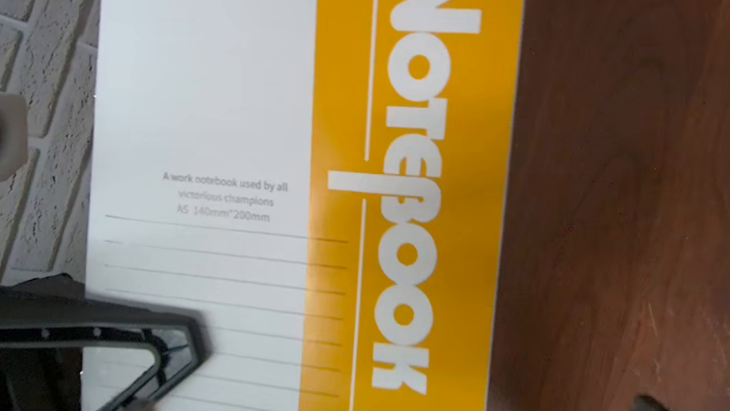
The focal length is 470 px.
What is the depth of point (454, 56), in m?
0.136
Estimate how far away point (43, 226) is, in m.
0.545
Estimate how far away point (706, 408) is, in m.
0.157
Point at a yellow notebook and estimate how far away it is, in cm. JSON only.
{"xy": [309, 51], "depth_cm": 14.3}
